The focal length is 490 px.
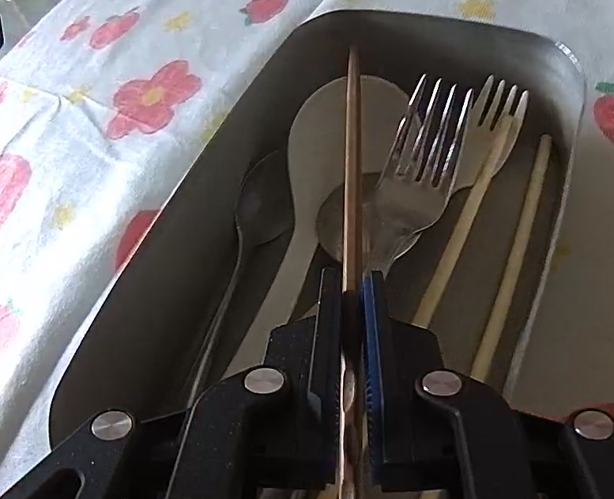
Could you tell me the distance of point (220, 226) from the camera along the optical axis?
18.7cm

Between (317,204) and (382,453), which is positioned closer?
(382,453)

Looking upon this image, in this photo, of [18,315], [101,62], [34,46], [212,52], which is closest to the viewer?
[18,315]

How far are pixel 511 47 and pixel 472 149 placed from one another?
45 millimetres

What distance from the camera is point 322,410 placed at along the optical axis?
3.21 inches

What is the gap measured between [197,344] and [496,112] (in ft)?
0.503

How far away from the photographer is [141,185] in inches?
9.72

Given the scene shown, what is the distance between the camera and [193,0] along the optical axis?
33.6 centimetres

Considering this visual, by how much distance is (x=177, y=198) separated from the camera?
0.532ft

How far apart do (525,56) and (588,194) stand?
0.208 feet

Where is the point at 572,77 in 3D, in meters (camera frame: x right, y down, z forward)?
(0.094, -0.058, 0.146)

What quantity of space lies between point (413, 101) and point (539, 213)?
67 mm

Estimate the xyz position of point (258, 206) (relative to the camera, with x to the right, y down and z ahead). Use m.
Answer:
(-0.020, -0.018, 0.201)

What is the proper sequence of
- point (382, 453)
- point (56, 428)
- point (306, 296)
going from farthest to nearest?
point (306, 296) → point (56, 428) → point (382, 453)

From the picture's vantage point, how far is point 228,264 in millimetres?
198

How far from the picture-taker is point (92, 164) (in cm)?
26.9

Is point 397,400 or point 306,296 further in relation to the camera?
point 306,296

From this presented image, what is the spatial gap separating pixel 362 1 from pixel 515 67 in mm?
145

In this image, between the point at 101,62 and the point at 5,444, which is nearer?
the point at 5,444

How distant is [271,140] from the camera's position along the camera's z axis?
19.8 cm

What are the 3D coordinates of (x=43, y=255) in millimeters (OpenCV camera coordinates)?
(-146, 8, 243)

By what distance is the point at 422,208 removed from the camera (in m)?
0.176

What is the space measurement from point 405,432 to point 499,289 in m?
0.106
